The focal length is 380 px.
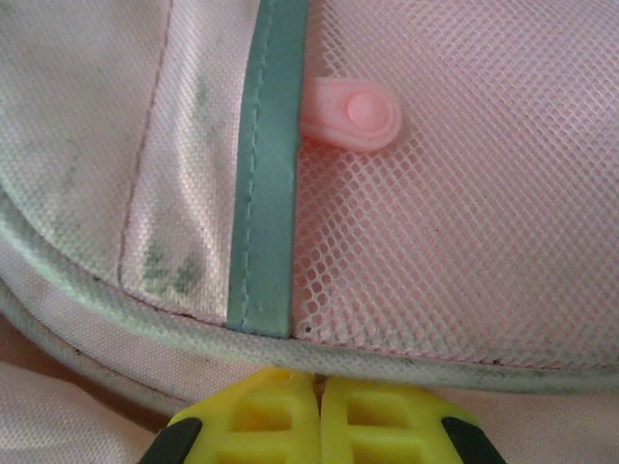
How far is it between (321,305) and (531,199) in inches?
2.00

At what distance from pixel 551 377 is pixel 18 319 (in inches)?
4.49

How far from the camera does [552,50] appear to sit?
0.295 ft

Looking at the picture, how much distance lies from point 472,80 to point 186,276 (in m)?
0.075

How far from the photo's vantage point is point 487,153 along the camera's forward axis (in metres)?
0.083

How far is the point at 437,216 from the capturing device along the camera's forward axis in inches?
3.08

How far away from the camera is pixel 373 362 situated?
0.230ft

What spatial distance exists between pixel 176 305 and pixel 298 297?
0.89 inches

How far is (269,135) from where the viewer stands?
75 millimetres

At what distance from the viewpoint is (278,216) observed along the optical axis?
2.88 inches

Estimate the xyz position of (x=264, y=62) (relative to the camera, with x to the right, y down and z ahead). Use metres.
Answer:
(-0.009, -0.036, 0.078)

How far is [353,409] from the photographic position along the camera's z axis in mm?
70

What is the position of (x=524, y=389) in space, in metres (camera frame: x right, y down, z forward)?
(0.040, 0.029, 0.070)

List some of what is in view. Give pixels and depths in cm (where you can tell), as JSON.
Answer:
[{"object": "pink mesh panel", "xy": [464, 222]}, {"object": "teal strip", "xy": [266, 164], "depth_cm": 7.5}]

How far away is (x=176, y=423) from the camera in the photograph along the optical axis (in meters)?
0.062
